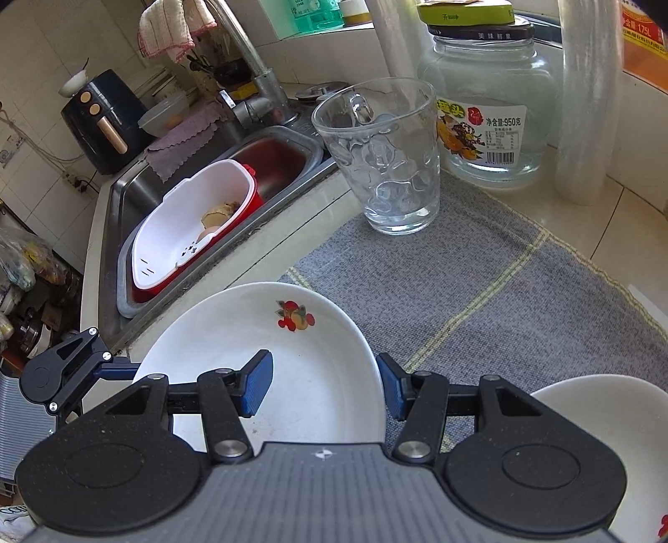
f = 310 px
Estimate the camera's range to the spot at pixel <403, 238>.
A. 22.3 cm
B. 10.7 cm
A. 22.3 cm

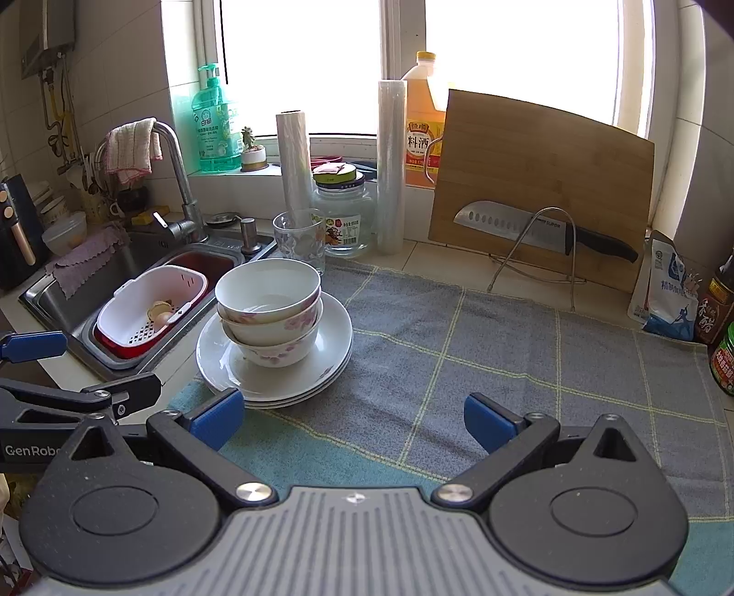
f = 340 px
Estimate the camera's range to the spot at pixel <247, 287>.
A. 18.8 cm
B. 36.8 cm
B. 36.8 cm

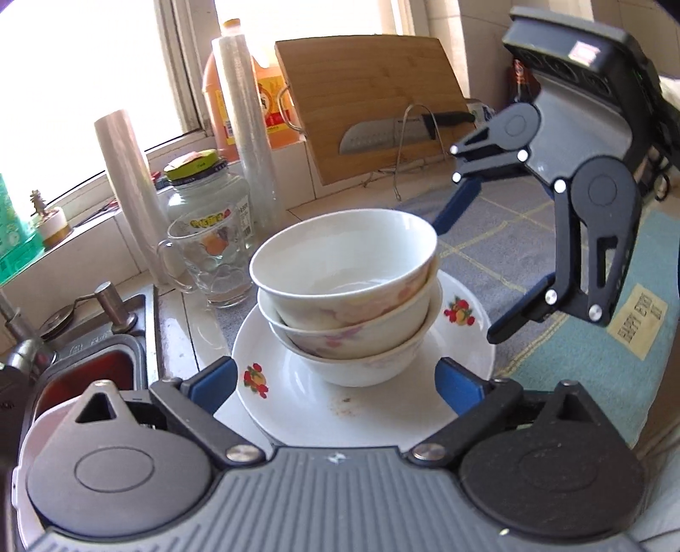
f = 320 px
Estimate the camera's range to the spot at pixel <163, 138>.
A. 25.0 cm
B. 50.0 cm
B. 50.0 cm

